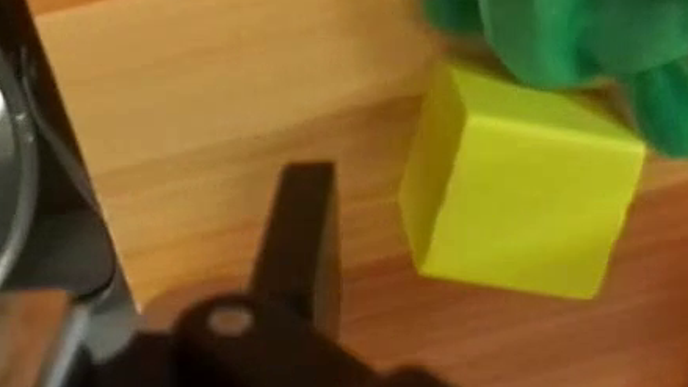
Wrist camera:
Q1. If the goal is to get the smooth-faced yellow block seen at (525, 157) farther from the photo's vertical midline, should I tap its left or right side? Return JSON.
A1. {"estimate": "left"}

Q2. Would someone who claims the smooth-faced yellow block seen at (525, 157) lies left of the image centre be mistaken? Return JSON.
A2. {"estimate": "yes"}

